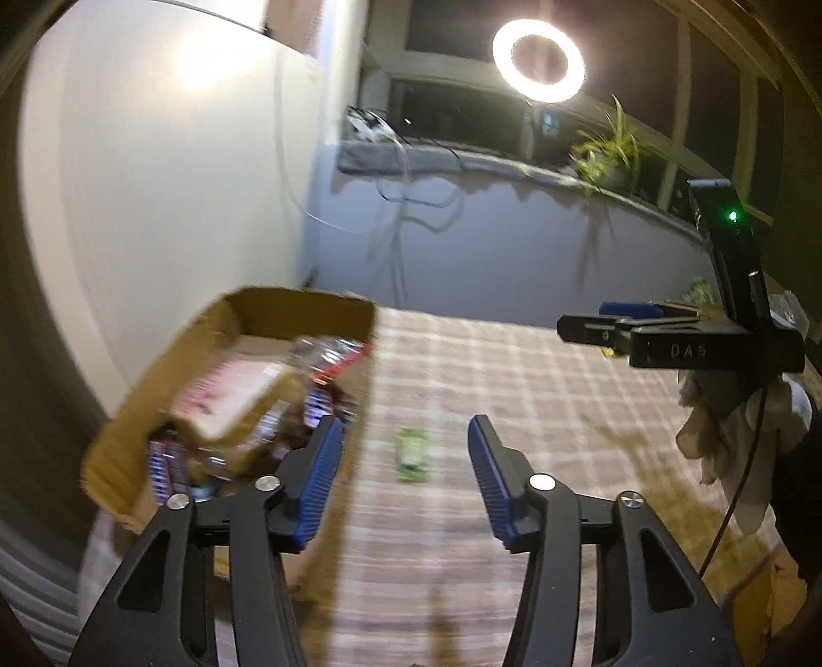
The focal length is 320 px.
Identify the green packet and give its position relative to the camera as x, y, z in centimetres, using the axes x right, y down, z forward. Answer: (0.4, 8.1, 24.8)
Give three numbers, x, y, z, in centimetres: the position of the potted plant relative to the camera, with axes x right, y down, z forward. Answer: (48.3, -43.1, 56.2)
